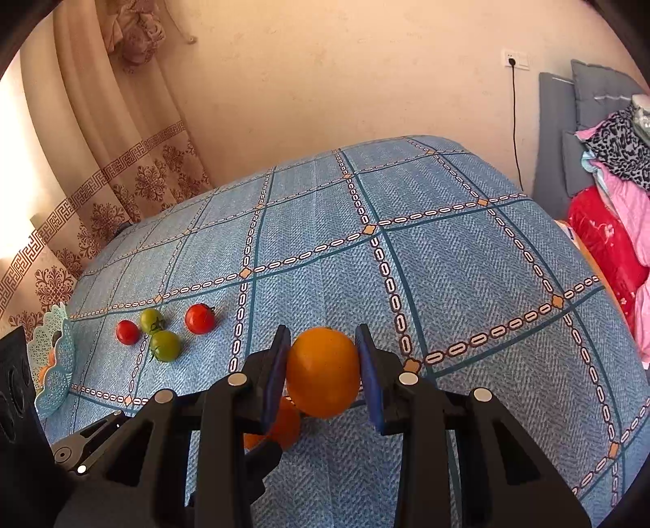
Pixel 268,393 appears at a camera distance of 77 mm.
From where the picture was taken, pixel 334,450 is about 116 mm away.
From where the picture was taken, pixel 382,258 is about 202 mm away.
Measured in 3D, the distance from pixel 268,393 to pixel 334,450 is 77 mm.
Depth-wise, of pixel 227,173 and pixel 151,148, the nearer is pixel 151,148.
